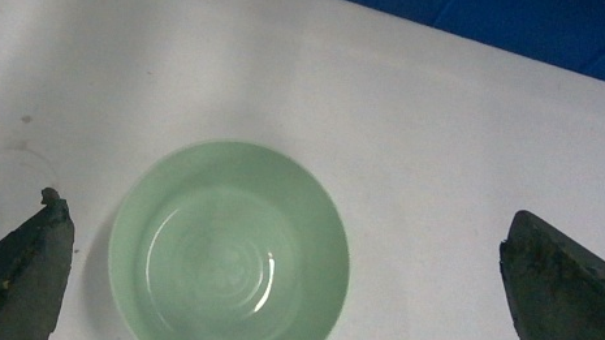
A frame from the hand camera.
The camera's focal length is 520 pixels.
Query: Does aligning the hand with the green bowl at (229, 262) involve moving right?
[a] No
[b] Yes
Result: a
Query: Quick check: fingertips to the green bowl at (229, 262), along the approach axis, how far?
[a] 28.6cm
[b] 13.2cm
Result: b
